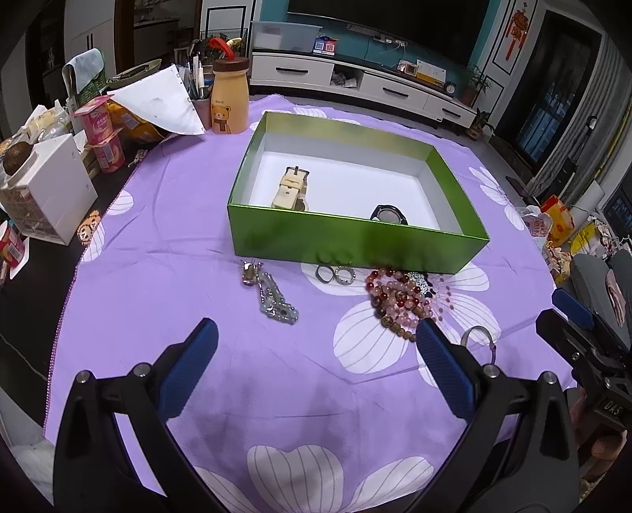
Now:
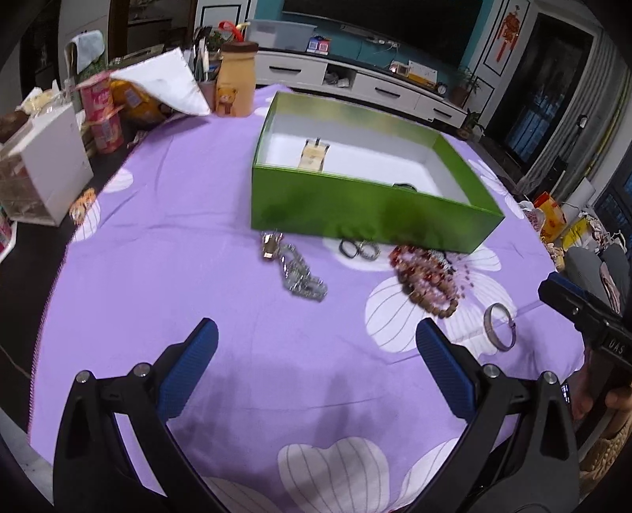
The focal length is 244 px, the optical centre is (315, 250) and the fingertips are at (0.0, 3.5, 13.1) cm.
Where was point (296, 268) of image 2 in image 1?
[272, 294]
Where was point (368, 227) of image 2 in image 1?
[346, 253]
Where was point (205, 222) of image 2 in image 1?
[196, 247]
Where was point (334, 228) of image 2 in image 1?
[312, 254]
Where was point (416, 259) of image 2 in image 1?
[391, 284]
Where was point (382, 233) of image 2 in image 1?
[361, 258]
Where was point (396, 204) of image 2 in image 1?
[369, 234]
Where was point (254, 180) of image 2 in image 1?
[231, 217]
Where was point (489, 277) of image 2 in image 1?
[474, 298]
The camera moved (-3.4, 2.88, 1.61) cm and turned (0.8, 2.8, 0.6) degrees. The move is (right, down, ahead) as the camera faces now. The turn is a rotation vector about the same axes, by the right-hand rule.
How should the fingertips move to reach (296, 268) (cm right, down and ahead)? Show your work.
Same point in image 1: (272, 294)
Lens distortion: small
With the camera's turn undone = (272, 294) rotated by (-0.8, -2.8, -0.6) degrees = (260, 298)
Disparity in x = 260 − 296 = -36 px
Pixels from centre = 260 − 315 = -55 px
Depth = (focal length × move right − pixels from centre × move ahead) ÷ disparity = (244 × (-3.4) − (-55) × 1.61) ÷ (-36) = (-829.6 − (-88.55)) ÷ (-36) = -741.05 ÷ (-36) = 20.6 cm
Right of the camera = (x − centre x) × depth ÷ focal length = (296 − 315) × 20.6 ÷ 244 = -1.6 cm
Down from the camera = (y − centre y) × depth ÷ focal length = (268 − 250) × 20.6 ÷ 244 = 1.5 cm
Offset = (right, down, depth) − fingertips = (-1.6, 1.5, 20.6) − (0.0, 3.5, 13.1) = (-1.6, -2.0, 7.5) cm
Between the fingers? no
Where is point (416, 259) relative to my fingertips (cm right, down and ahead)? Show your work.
Same point in image 1: (391, 284)
Lens distortion: too large to triangulate
Estimated depth ≈ 23.3 cm
Right of the camera ≈ 10.2 cm
Down from the camera ≈ 1.0 cm
Offset = (right, down, depth) − fingertips = (10.2, 1.0, 23.3) − (0.0, 3.5, 13.1) = (10.2, -2.5, 10.2) cm
Between the fingers? no
